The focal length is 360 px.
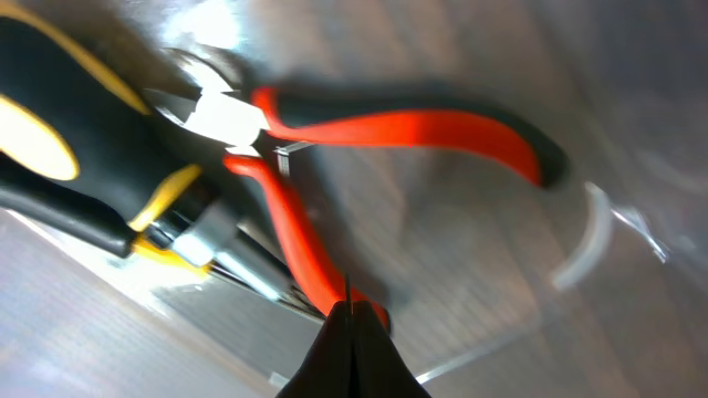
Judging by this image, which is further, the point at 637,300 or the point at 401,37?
the point at 637,300

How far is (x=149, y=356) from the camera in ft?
0.518

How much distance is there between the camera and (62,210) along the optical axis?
3.71 inches

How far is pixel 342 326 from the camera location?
0.076 metres

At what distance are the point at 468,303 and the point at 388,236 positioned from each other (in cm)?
4.3

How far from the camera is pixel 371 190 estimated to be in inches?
4.54

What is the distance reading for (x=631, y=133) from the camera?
0.337 feet

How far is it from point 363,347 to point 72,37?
112mm

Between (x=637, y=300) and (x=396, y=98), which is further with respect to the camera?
(x=637, y=300)

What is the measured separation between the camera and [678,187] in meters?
0.109

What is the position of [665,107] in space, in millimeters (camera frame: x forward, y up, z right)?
(99, 25, 88)

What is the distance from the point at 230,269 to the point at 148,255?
0.024 m

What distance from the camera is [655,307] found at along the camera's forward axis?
0.132 m

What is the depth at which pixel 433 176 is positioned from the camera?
0.368 feet

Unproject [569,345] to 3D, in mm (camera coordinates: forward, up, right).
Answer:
(142, -59, 87)

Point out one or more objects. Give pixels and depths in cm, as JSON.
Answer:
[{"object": "yellow-and-black screwdriver", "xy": [55, 145], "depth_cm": 8.2}]

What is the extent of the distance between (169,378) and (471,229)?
0.494 ft

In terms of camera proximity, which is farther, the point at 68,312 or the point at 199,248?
the point at 68,312
